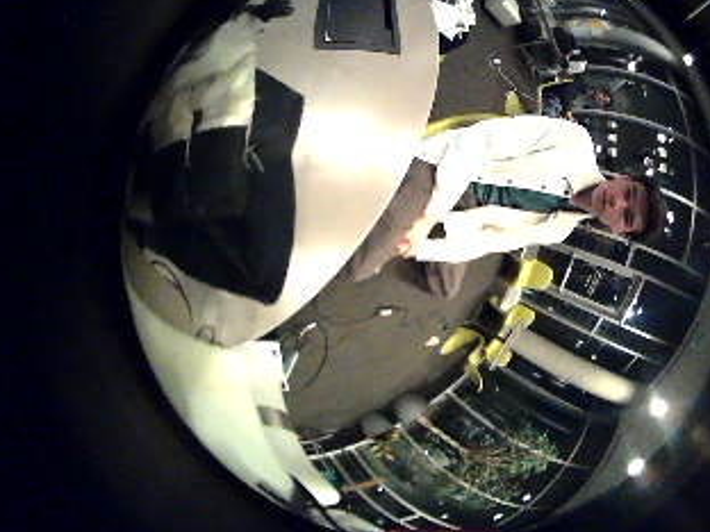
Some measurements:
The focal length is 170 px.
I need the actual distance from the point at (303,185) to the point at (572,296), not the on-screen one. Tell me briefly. approx 384.9 cm
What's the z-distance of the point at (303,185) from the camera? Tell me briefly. The camera is 20.6 cm from the point at (303,185).
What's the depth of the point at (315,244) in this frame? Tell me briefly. 24.4 cm.
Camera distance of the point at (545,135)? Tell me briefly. I'd estimate 15.0 cm.
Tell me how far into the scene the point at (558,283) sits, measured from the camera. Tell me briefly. Maybe 213.1 cm.
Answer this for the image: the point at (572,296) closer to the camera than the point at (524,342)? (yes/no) Yes
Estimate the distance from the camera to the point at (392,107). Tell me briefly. Roughly 18.0 cm.
